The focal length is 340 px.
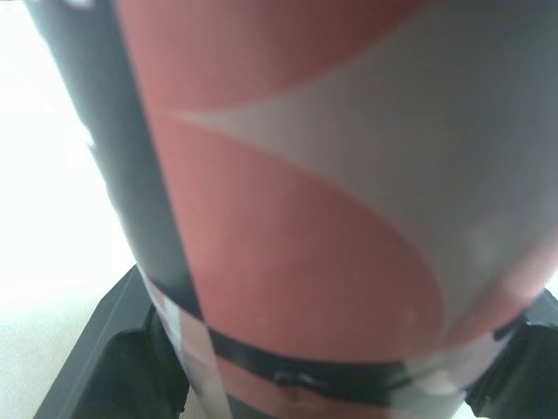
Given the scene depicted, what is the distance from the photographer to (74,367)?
0.185 ft

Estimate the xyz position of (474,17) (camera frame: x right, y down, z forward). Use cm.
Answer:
(2.0, -1.9, 3.4)

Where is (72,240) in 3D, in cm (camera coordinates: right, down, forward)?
(-7.3, 1.1, 12.1)

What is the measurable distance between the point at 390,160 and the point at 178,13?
0.028 meters

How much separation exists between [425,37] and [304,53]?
13 millimetres

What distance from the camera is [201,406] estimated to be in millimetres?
69

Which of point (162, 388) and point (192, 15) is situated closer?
point (192, 15)

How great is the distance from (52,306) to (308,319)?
0.295ft

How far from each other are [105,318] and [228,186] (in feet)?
0.124

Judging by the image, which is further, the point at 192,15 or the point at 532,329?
the point at 532,329

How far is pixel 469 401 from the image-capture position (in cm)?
6.8

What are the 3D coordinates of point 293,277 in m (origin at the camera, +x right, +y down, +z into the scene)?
(0.002, 0.010, 0.049)

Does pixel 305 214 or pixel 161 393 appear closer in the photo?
pixel 305 214

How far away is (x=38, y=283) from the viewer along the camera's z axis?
10.8 centimetres

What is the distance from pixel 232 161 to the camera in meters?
0.043

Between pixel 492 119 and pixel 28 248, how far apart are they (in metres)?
0.137

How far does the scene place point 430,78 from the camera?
0.037 m

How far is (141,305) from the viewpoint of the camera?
0.064 metres

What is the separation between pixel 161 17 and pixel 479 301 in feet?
0.194

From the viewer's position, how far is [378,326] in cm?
5.2

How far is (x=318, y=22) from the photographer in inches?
1.38
